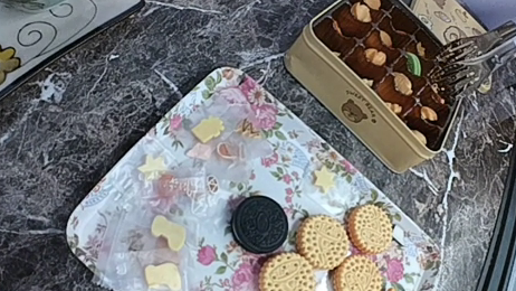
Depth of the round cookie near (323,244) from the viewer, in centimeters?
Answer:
I'd estimate 31.4 centimeters.
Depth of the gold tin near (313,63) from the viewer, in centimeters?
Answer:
I'd estimate 35.9 centimeters.
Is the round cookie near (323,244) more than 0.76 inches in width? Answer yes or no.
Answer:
yes
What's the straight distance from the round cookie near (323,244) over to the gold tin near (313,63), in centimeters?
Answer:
Somewhere around 17.1 centimeters.
